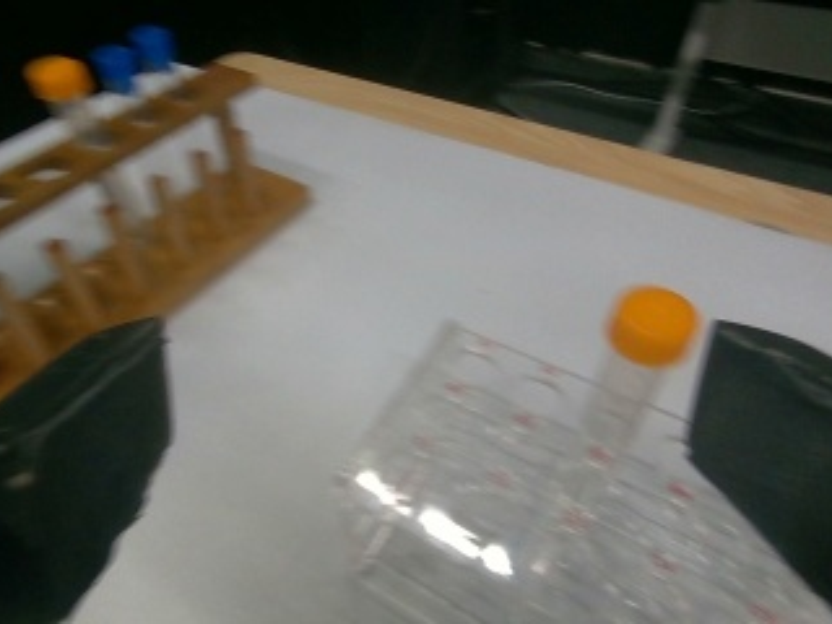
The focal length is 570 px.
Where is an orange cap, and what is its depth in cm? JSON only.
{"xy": [653, 326], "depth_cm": 14.4}
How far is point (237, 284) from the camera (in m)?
0.338
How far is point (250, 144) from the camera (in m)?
0.455
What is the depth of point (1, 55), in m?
0.767
